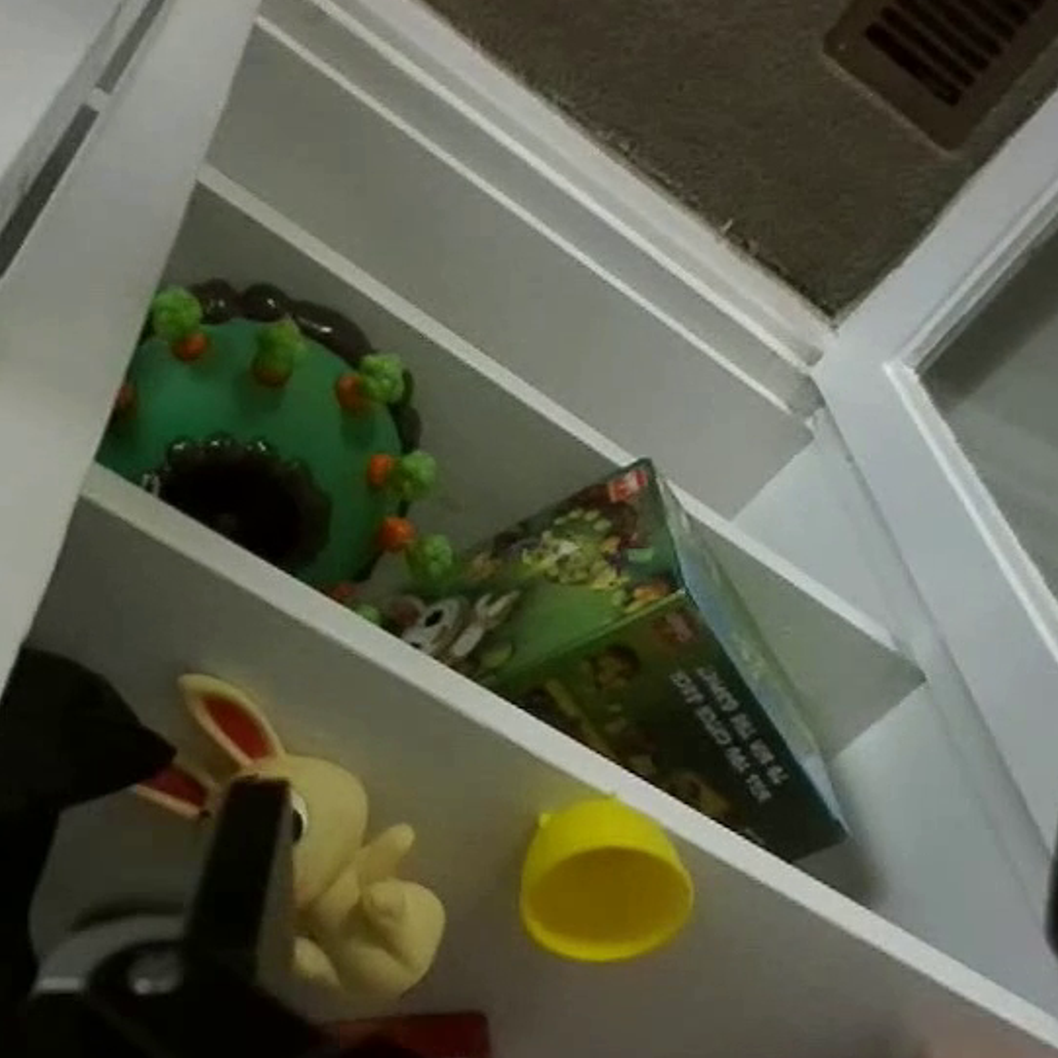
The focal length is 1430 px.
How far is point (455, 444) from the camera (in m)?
0.765
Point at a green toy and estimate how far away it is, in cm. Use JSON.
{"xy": [246, 403], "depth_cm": 67.2}
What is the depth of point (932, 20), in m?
1.040
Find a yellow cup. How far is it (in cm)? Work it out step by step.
Pixel: (606, 879)
Edge pixels: (520, 879), (691, 879)
Size in the image = 691 − 520 = 171 px
Actual size ≈ 6.0 cm
Distance = focal length × actual size / size in the image = 1430 × 6.0 / 171 = 50.2 cm
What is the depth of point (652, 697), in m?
0.690
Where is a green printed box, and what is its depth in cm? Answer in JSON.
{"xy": [654, 668], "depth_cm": 68.0}
